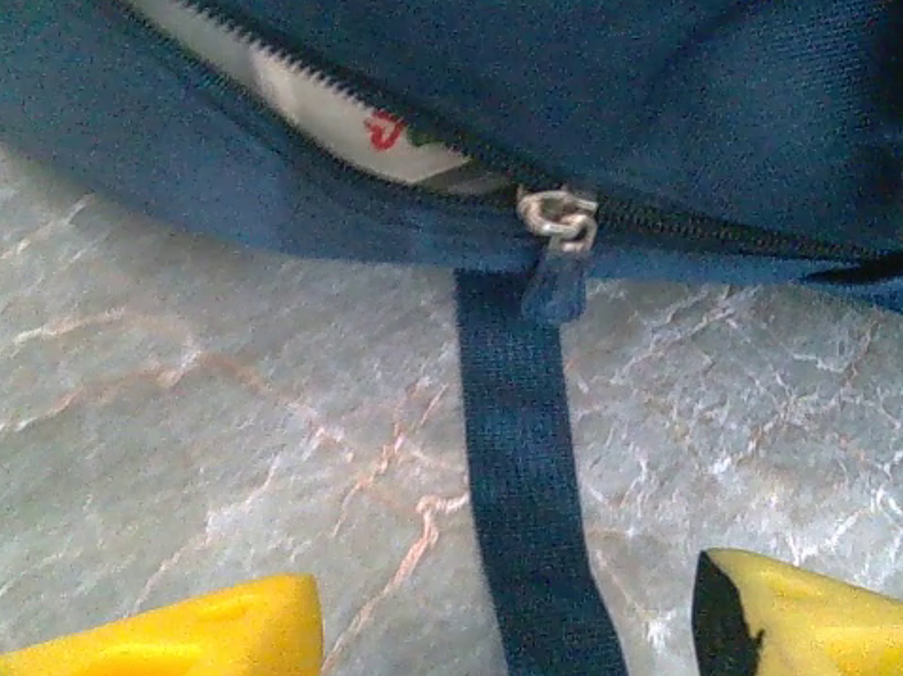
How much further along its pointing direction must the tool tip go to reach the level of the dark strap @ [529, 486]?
62 mm.
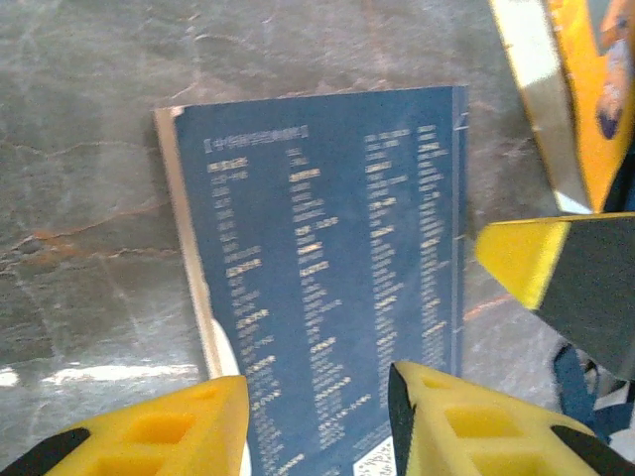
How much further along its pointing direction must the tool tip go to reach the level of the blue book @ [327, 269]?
51 mm.
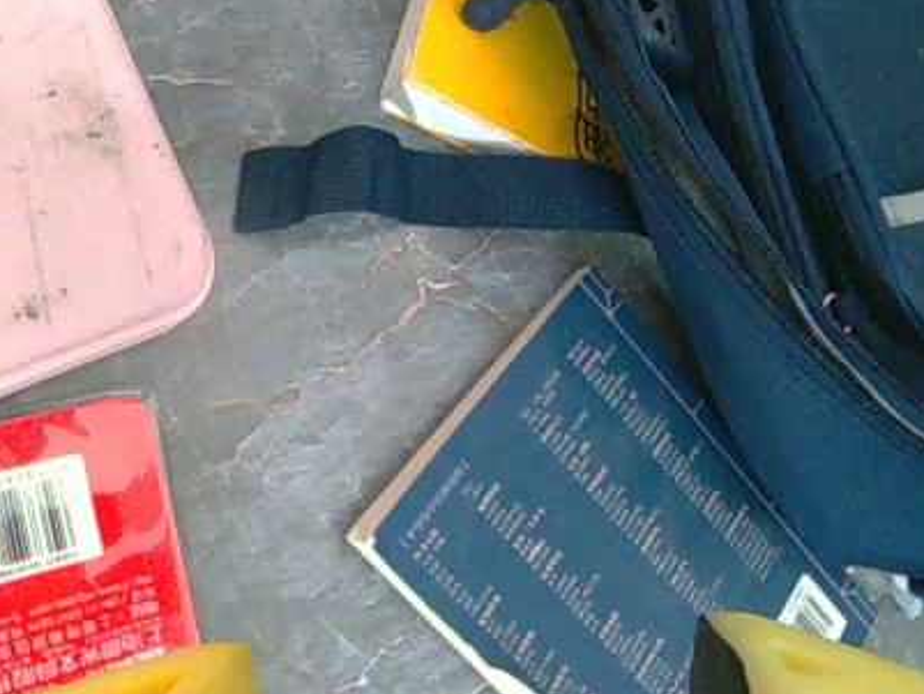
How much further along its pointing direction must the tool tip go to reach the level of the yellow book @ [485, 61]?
235 mm.
